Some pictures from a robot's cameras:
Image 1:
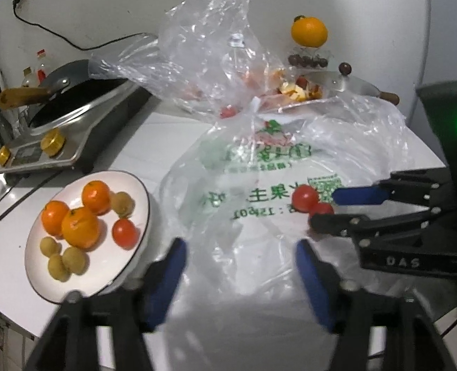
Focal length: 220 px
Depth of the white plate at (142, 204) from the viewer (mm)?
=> The white plate at (142, 204) lies at roughly 215 mm from the camera.
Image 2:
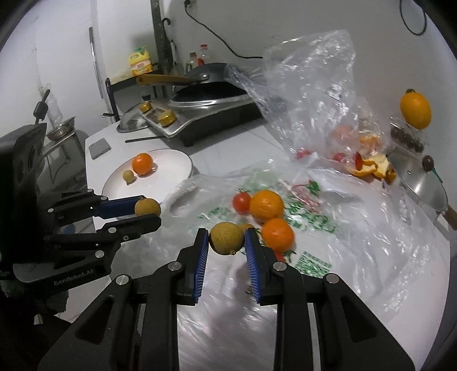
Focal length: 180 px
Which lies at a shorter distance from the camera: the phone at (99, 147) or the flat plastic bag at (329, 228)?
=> Comparing the phone at (99, 147) with the flat plastic bag at (329, 228), the nearer to the camera is the flat plastic bag.
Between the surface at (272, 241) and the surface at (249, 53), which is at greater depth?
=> Checking the surface at (272, 241) against the surface at (249, 53), the farther from the camera turns out to be the surface at (249, 53).
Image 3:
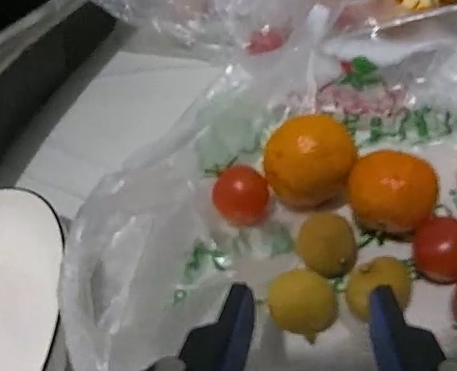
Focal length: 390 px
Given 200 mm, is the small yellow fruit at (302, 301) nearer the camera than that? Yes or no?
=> yes
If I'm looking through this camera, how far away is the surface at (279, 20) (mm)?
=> The depth of the surface at (279, 20) is 287 mm.
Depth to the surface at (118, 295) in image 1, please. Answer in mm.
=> The surface at (118, 295) in image 1 appears at a camera distance of 69 mm.
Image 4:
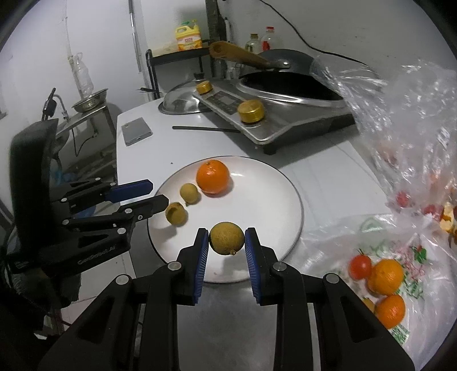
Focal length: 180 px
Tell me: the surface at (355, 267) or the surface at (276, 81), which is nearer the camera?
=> Of the surface at (355, 267) and the surface at (276, 81), the one in front from the camera's view is the surface at (355, 267).
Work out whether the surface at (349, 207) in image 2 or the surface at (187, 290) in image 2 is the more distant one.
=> For the surface at (349, 207) in image 2 versus the surface at (187, 290) in image 2, the deeper object is the surface at (349, 207) in image 2.
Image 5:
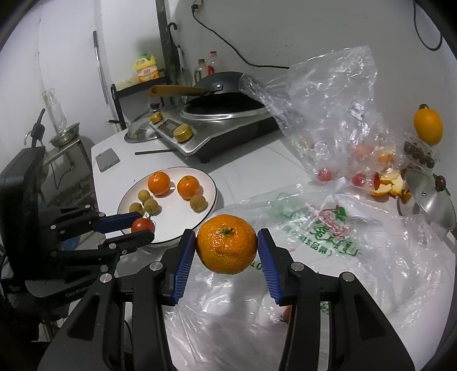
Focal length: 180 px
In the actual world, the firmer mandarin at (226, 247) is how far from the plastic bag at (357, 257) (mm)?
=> The firmer mandarin at (226, 247) and the plastic bag at (357, 257) are 208 mm apart.
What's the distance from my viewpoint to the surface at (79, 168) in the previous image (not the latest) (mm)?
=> The camera is separated from the surface at (79, 168) in the previous image (not the latest) by 1271 mm.
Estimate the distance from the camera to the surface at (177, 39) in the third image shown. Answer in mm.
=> Judging by eye, the surface at (177, 39) in the third image shown is 343 mm from the camera.
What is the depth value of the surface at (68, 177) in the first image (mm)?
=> The picture puts the surface at (68, 177) in the first image at a depth of 305 mm.
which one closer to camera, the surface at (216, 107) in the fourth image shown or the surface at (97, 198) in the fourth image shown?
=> Of the surface at (216, 107) in the fourth image shown and the surface at (97, 198) in the fourth image shown, the one in front from the camera's view is the surface at (97, 198) in the fourth image shown.
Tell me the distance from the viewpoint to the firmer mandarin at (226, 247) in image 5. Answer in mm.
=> The scene depth at the firmer mandarin at (226, 247) in image 5 is 105 mm.
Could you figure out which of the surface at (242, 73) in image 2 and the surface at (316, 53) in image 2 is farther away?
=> Between the surface at (242, 73) in image 2 and the surface at (316, 53) in image 2, the one lying at greater depth is the surface at (242, 73) in image 2.
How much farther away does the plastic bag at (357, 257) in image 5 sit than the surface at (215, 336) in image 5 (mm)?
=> The depth of the plastic bag at (357, 257) in image 5 exceeds that of the surface at (215, 336) in image 5 by 44 mm.
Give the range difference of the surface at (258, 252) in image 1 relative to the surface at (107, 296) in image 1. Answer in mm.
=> Compared with the surface at (107, 296) in image 1, the surface at (258, 252) in image 1 is farther from the lens by 119 mm.
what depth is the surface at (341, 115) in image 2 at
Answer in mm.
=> Along the camera's viewing axis, the surface at (341, 115) in image 2 is 248 mm out.
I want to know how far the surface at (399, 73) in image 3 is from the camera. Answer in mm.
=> In camera coordinates, the surface at (399, 73) in image 3 has a depth of 203 mm.
